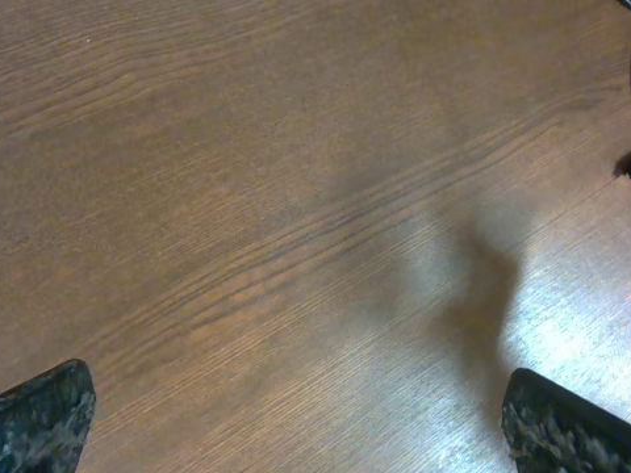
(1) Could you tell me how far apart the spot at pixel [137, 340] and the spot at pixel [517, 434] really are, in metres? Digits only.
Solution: 0.242
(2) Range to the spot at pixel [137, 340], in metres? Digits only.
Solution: 0.273
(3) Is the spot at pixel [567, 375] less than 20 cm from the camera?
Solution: no
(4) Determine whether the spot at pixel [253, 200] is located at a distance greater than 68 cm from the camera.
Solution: no
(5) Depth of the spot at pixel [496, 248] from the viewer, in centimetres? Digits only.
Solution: 36.9
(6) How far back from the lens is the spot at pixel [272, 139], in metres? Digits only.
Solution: 0.319
